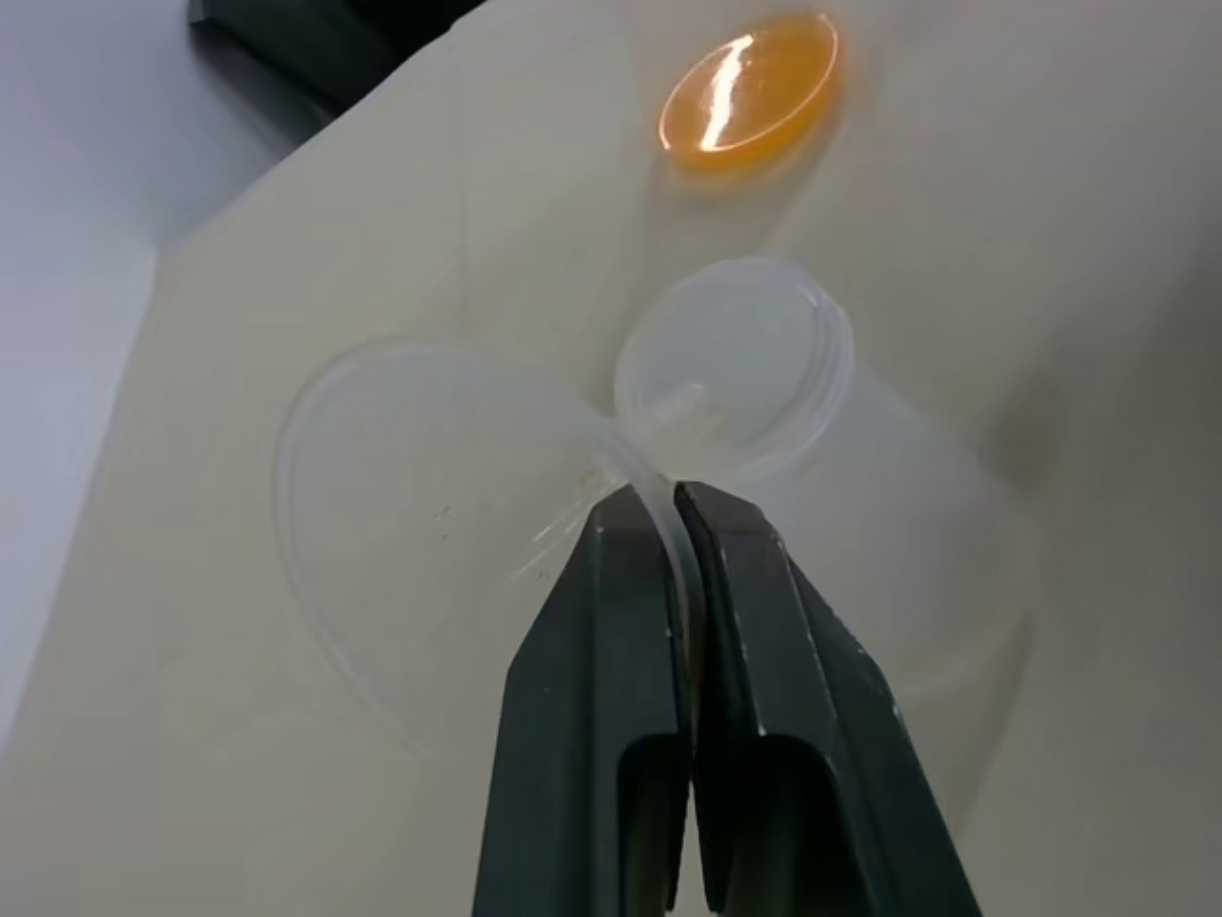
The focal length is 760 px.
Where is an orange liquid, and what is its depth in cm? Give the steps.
Pixel: (749, 92)
Opposite edges: (665, 151), (841, 51)
Apparent span = √((841 − 665)² + (151 − 51)²) = 202 px
Actual span ≈ 8.1 cm
Distance from the camera = focal length × actual span ÷ apparent span = 760 × 8.1 ÷ 202 = 30.5 cm
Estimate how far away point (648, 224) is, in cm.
32.2
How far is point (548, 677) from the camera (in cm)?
6.4
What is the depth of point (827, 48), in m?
0.297
